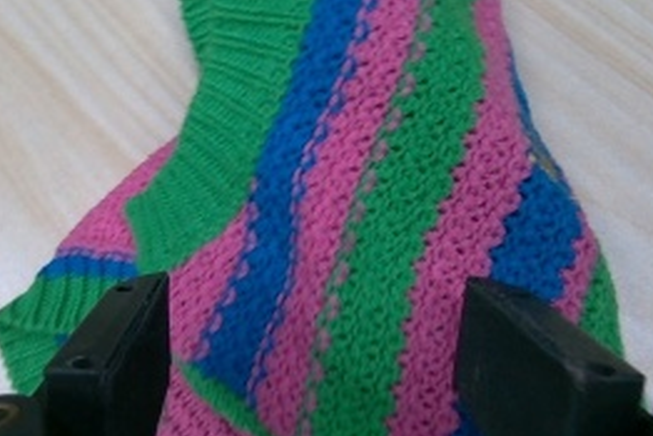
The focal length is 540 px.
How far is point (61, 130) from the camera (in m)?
0.167
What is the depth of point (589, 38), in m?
0.145
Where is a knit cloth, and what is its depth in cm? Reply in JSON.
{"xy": [355, 183], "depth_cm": 13.0}
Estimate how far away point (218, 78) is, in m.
0.145
